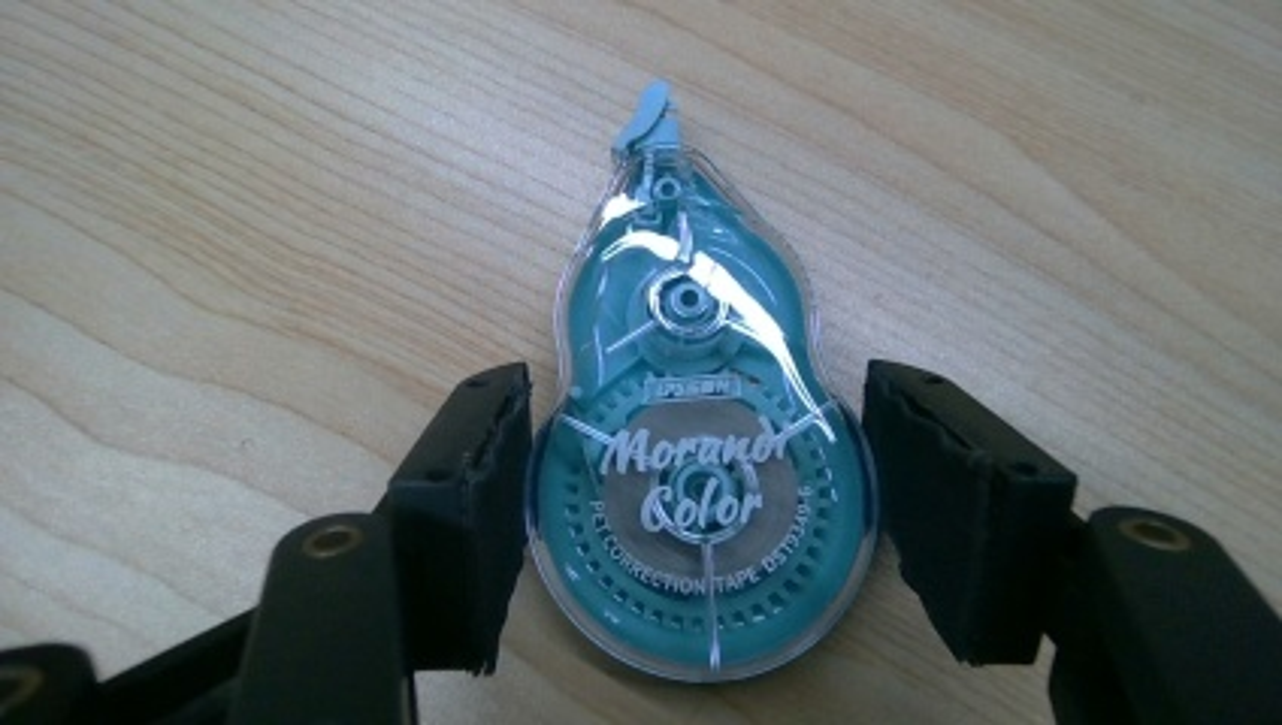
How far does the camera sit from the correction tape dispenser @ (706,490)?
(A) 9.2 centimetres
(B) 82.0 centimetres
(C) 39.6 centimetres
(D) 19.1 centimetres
A
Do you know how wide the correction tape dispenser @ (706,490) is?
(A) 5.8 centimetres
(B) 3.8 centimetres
B
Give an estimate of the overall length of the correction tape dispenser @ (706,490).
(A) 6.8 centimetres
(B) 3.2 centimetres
A
